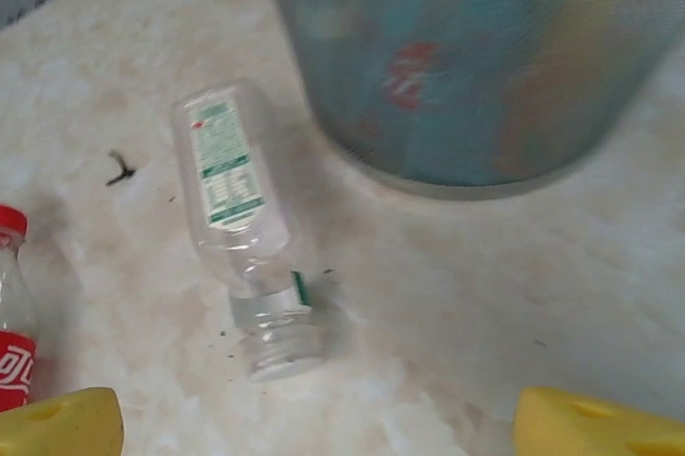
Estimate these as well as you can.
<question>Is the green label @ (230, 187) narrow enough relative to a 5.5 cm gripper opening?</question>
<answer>Yep.</answer>
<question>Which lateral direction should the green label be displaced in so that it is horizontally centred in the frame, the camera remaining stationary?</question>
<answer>Right.</answer>
